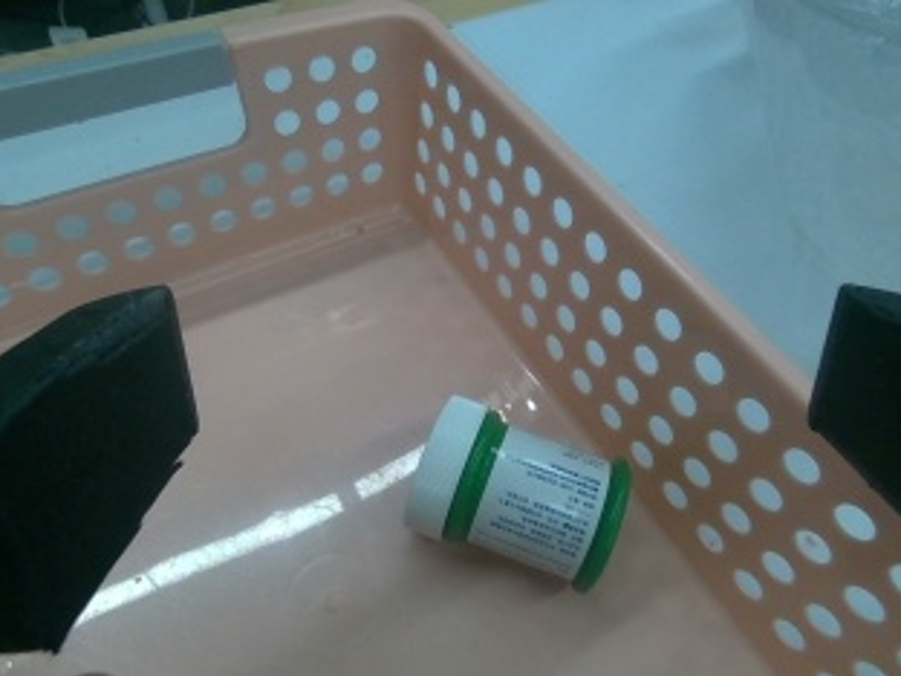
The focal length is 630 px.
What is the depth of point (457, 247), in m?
0.241
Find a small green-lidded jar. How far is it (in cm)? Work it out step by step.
Position in the image: (515, 495)
Edges: (423, 458), (619, 529)
Apparent size = √((619 − 423)² + (529 − 458)²) = 208 px
Physical size ≈ 5.3 cm
Distance = focal length × physical size / apparent size = 630 × 5.3 / 208 = 16.1 cm
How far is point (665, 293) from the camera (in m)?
0.157
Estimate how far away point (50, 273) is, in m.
0.203
